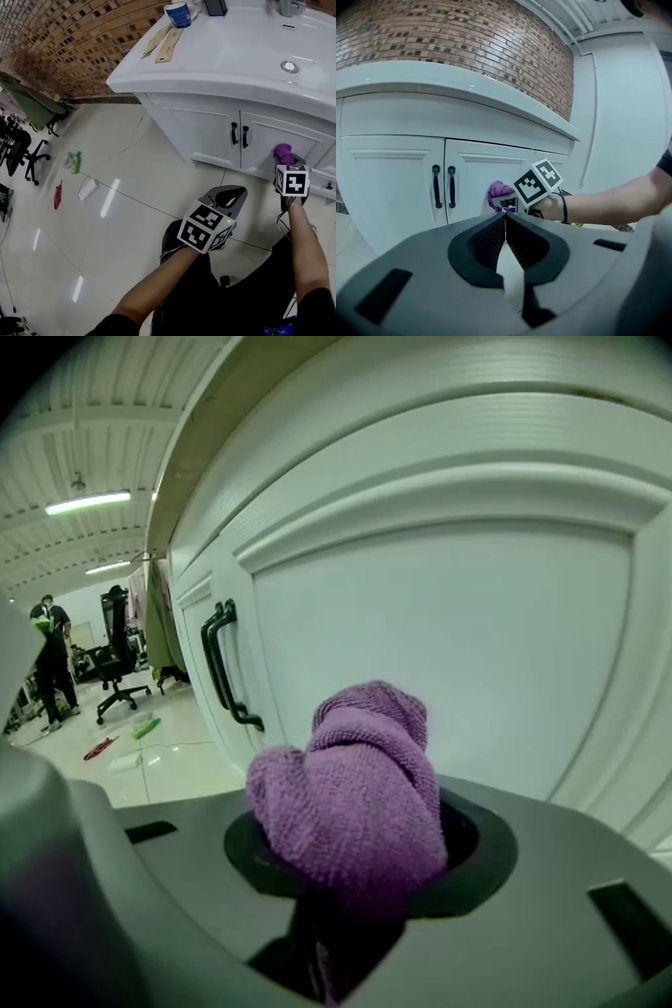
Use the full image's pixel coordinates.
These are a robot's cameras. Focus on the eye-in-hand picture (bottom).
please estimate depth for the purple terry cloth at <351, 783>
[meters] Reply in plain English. The purple terry cloth at <351, 783> appears at a camera distance of 0.050 m.
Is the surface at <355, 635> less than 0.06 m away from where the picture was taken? nope
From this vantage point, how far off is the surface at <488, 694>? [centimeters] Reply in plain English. The camera is separated from the surface at <488, 694> by 5.7 cm.
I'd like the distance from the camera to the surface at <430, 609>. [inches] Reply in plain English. The distance from the camera to the surface at <430, 609> is 2.5 in.
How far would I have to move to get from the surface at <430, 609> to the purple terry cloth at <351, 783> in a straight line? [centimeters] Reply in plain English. As the crow flies, the surface at <430, 609> to the purple terry cloth at <351, 783> is 6.1 cm.
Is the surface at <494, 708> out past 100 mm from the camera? nope
